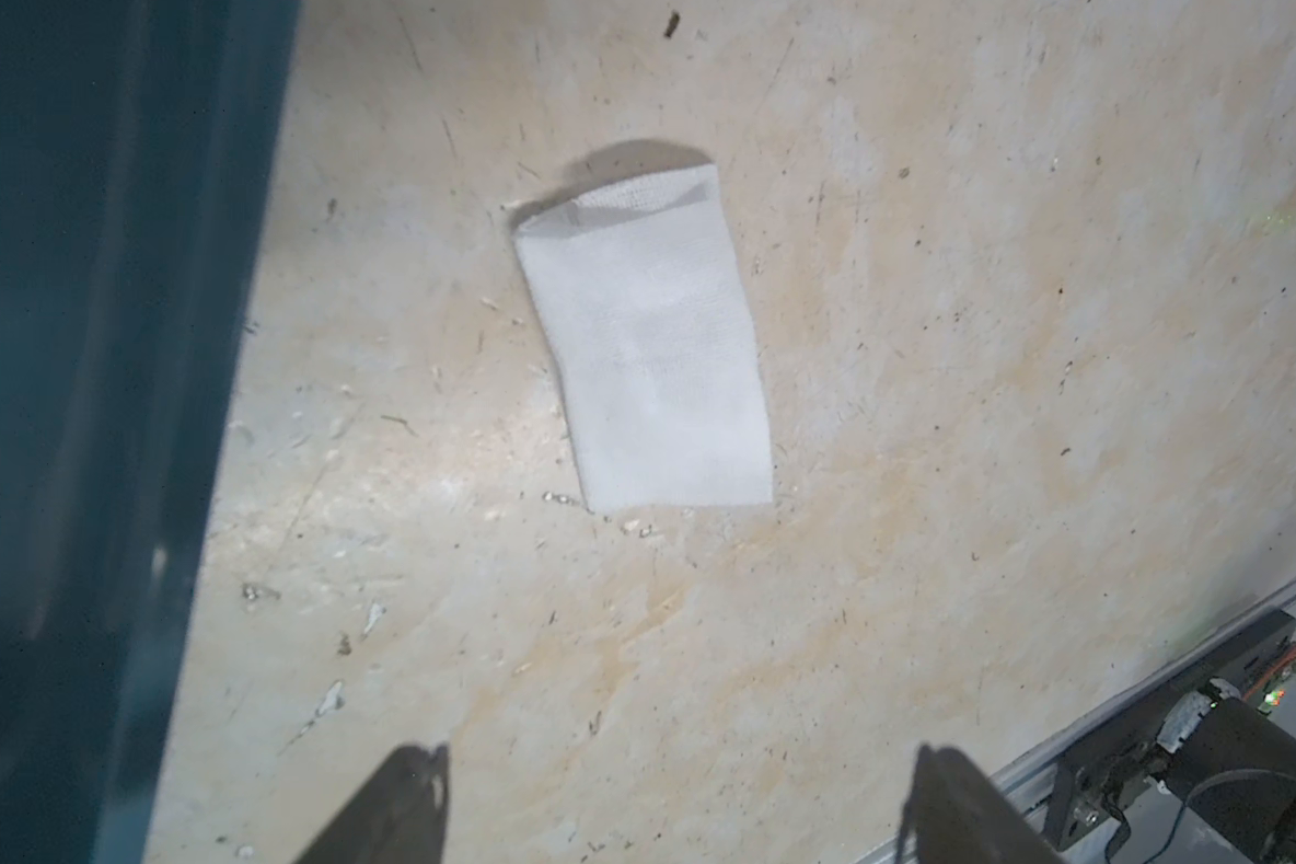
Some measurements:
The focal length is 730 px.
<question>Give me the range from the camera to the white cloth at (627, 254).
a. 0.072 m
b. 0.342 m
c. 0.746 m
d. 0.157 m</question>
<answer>d. 0.157 m</answer>
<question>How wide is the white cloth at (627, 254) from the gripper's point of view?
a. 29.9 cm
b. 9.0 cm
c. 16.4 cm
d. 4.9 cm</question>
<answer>d. 4.9 cm</answer>
